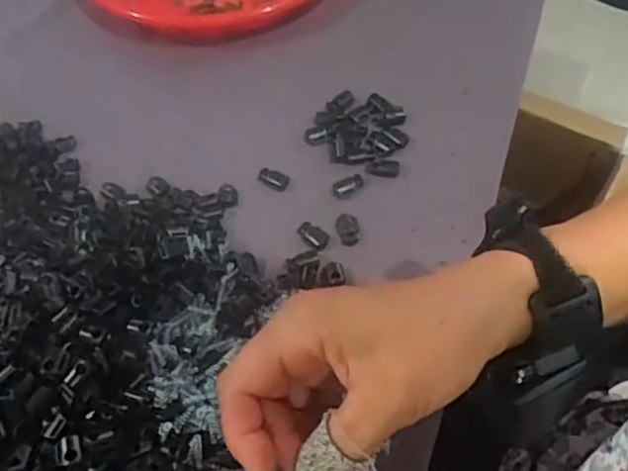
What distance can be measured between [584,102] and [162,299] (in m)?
1.326

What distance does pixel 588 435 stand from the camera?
0.407m

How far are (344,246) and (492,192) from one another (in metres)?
0.107

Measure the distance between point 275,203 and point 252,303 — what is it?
82mm

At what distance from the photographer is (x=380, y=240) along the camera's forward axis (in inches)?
15.64

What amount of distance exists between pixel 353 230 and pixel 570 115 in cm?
58.5

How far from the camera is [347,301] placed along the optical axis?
26.7cm

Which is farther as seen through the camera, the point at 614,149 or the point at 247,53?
the point at 614,149

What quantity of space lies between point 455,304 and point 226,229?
0.629ft

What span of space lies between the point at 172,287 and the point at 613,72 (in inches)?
52.04

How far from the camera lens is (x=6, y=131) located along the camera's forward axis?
1.520ft

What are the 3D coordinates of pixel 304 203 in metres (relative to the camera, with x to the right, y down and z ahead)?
(-0.007, -0.022, 0.418)

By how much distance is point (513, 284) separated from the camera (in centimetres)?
26.6

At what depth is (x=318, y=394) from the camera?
0.968 ft

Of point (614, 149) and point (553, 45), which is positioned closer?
point (614, 149)

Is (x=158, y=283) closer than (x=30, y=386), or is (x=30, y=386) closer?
(x=30, y=386)

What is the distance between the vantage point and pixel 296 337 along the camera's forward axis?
25.6 cm

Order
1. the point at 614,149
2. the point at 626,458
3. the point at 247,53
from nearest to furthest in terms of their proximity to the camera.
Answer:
the point at 626,458 < the point at 247,53 < the point at 614,149

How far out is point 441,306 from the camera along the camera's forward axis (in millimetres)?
259

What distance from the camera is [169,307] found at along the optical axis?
1.139 feet

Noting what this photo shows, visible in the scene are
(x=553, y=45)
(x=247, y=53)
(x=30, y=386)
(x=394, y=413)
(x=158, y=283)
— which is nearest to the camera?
(x=394, y=413)

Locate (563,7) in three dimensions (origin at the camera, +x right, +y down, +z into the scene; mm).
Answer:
(544, -498, 1347)

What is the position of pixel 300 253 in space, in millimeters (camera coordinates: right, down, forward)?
(-9, 12, 394)
